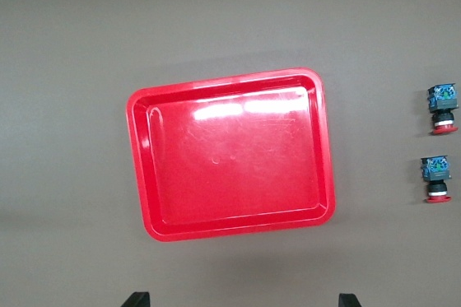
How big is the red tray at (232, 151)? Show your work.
Real size ≈ 33.0 cm
Opposite edges: (135, 168), (328, 143)
Apparent size = √((328 - 135)² + (168 - 143)²) = 195 px
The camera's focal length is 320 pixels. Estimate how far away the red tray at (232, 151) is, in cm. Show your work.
Depth = focal length · real size / apparent size = 320 · 33.0 / 195 = 54.2 cm
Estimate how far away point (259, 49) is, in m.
0.546
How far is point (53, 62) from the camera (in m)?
0.559
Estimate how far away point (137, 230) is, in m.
0.584
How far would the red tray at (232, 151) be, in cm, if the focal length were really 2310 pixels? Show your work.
Depth = focal length · real size / apparent size = 2310 · 33.0 / 195 = 390.9 cm
